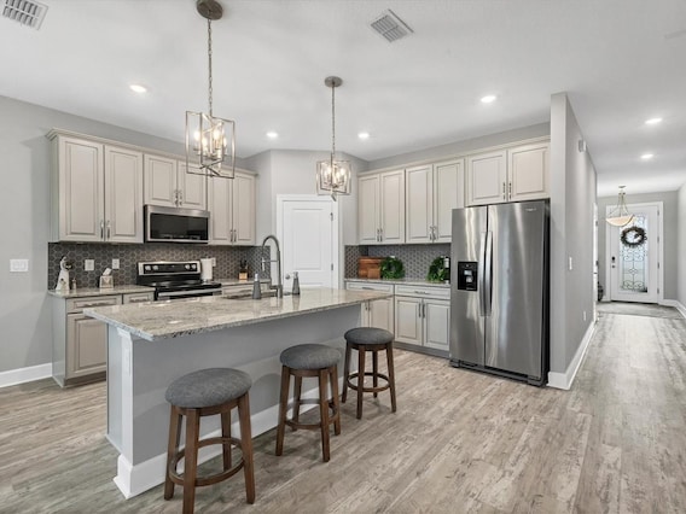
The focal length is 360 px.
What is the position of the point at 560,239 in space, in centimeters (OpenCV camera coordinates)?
(210, -17, 343)

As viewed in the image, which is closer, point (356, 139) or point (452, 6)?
point (452, 6)

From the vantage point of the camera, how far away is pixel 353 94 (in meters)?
3.40

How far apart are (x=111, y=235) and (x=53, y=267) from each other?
0.62 meters

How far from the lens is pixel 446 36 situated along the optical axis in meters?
2.48

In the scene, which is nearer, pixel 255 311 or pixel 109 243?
pixel 255 311

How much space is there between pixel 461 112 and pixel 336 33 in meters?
1.87

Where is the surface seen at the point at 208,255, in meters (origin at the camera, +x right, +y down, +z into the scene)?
(-1.92, -0.03, 5.16)

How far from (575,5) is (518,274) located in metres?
2.20

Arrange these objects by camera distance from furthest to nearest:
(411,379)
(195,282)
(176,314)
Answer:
(195,282)
(411,379)
(176,314)

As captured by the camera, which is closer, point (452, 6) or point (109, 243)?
point (452, 6)

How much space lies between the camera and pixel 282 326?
105 inches

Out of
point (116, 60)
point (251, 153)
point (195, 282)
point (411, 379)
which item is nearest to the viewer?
point (116, 60)

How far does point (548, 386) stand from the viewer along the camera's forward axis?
3.42 m

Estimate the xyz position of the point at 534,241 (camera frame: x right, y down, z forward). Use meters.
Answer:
(1.84, -0.15, 3.42)

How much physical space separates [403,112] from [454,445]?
3.15m

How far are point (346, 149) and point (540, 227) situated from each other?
9.17 ft

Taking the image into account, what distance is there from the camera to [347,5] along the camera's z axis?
86.2 inches

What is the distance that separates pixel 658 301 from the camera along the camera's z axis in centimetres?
838

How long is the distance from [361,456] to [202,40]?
301cm

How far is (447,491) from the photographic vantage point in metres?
1.93

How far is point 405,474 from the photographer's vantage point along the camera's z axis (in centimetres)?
208

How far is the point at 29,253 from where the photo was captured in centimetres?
361
